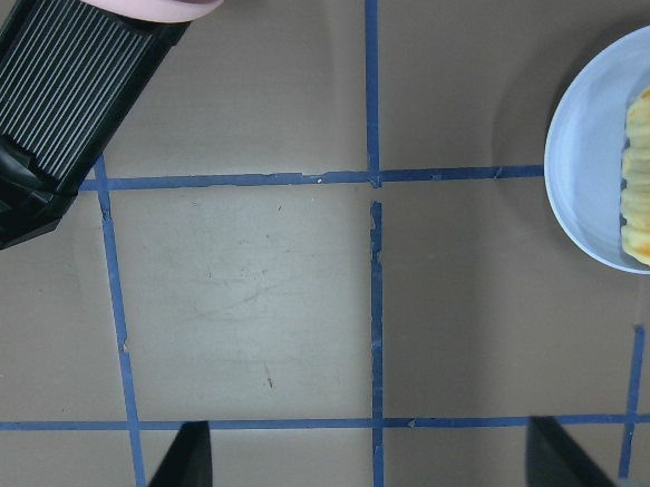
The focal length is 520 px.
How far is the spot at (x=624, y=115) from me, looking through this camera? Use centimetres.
42.4
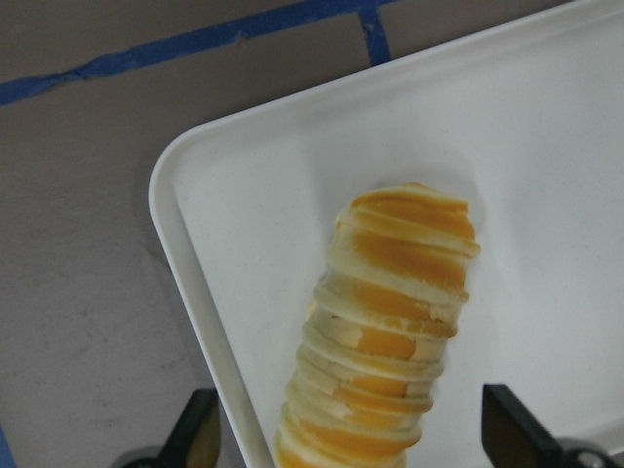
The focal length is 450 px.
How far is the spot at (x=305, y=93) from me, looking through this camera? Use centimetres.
21.1
